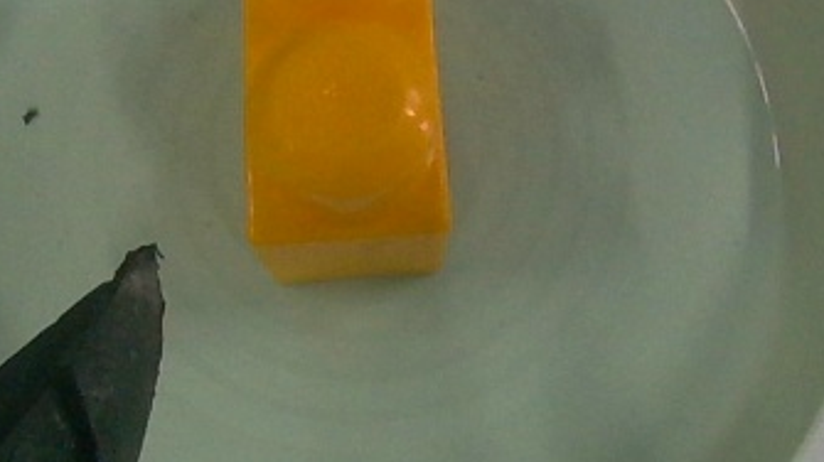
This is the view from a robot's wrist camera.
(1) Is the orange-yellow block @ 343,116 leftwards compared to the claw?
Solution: Yes
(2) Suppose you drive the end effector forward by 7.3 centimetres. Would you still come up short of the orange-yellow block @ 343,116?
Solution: No
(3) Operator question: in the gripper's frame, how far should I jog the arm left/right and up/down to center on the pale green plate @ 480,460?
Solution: 0.3 inches to the left and 2.9 inches down
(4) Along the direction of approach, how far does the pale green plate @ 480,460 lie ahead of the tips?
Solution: ~1.7 inches
